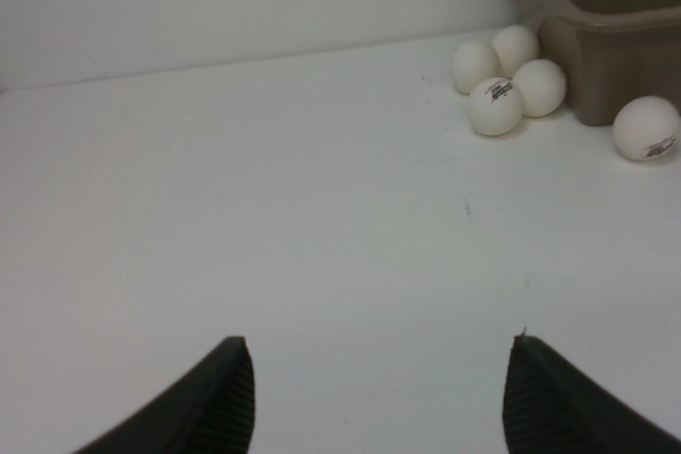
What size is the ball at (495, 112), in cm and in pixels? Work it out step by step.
Real span: about 4.0 cm
Opposite edges: (495, 77), (495, 135)
Span in the image = 135 - 77 = 58 px
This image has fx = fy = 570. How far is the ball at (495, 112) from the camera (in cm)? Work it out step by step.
Depth = focal length * real span / span in the image = 570 * 4.0 / 58 = 39.3 cm
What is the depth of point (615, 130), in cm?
38.3
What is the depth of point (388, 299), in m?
0.31
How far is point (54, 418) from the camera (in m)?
0.27
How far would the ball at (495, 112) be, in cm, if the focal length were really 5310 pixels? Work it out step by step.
Depth = focal length * real span / span in the image = 5310 * 4.0 / 58 = 366.2 cm
